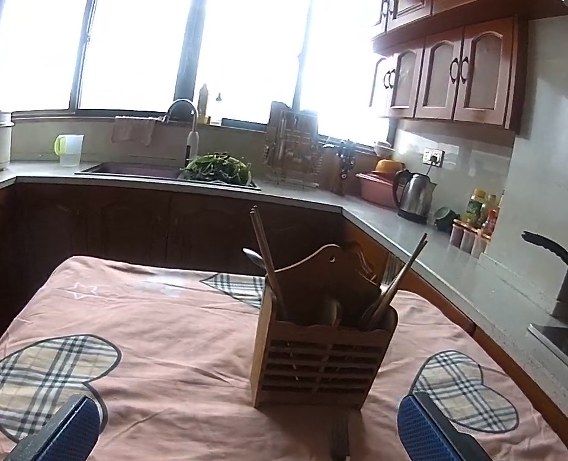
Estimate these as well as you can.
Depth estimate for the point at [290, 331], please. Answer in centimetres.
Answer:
Maybe 36.6 cm.
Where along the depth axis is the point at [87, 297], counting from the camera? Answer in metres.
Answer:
0.534 m from the camera.
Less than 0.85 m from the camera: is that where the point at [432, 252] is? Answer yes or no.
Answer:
no
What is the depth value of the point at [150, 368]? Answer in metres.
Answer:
0.402 m, roughly.
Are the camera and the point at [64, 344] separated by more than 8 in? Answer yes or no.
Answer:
yes
